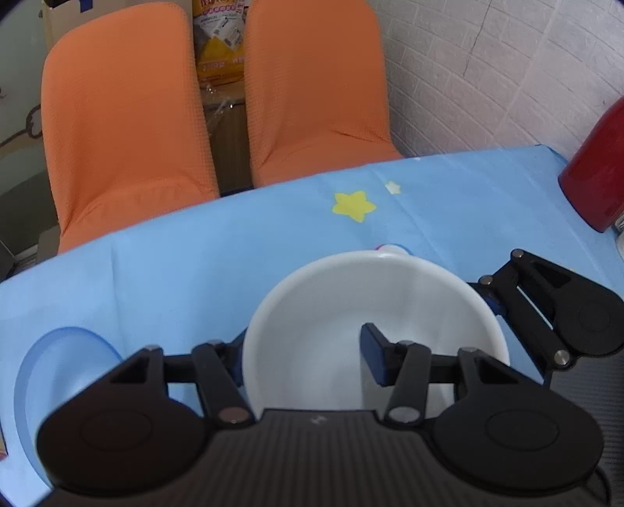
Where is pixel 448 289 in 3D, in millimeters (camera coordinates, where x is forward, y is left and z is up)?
(133, -62, -15)

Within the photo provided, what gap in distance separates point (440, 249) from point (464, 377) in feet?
0.580

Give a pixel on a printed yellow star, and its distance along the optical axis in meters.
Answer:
[354, 205], 0.247 meters

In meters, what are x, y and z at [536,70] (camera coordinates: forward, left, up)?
(0.385, -0.456, 0.403)

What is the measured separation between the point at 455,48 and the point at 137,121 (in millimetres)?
766

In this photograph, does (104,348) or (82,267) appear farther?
(82,267)

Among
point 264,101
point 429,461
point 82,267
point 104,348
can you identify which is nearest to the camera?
point 429,461

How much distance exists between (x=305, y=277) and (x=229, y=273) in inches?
3.19

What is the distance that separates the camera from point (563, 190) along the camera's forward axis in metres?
0.357

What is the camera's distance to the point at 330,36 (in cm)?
52.7

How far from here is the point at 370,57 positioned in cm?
59.7

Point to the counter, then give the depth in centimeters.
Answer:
(195, 254), 19.8 centimeters

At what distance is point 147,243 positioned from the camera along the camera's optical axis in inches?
7.70

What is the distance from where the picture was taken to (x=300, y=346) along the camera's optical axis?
14.2 cm

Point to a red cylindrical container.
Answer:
(597, 168)

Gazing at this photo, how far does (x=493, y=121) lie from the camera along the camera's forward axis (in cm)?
55.1

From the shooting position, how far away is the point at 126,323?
16.0 centimetres

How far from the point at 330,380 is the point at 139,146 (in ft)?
1.866

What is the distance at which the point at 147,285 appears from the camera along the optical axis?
0.177m

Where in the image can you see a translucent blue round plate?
(59,371)
